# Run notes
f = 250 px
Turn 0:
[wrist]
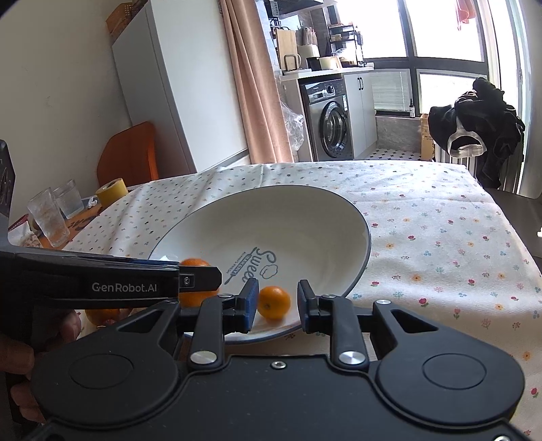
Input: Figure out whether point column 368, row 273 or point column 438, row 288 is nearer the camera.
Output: Point column 438, row 288.
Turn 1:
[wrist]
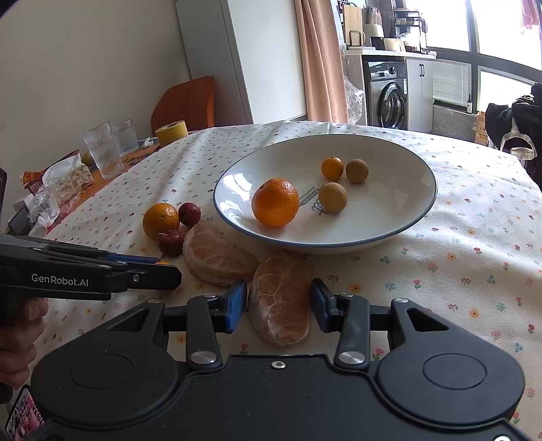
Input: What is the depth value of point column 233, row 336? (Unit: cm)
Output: 14.8 centimeters.
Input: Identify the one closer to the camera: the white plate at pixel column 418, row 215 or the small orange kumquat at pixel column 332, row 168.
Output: The white plate.
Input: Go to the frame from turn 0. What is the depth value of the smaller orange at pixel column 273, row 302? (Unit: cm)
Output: 15.2 centimeters.
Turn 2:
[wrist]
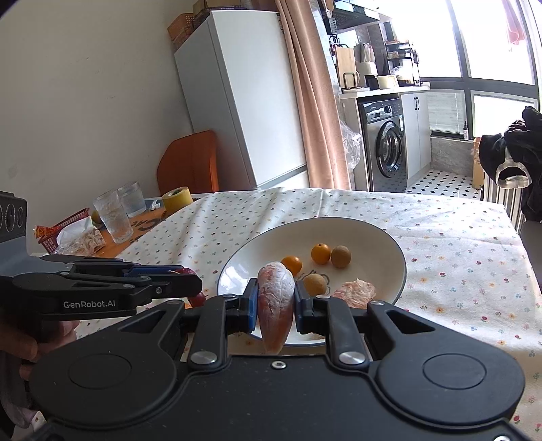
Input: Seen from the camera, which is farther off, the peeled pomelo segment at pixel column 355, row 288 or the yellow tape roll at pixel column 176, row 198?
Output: The yellow tape roll.
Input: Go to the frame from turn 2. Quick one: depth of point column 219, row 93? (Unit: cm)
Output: 101.6 centimeters.
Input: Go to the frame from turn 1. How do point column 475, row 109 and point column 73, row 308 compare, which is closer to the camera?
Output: Point column 73, row 308.
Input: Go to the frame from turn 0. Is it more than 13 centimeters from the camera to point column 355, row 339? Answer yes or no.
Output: No.
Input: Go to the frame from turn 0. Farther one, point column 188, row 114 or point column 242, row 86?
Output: Point column 242, row 86.
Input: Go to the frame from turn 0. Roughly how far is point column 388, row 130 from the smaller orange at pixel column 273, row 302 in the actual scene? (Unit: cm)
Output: 272.4 centimeters.
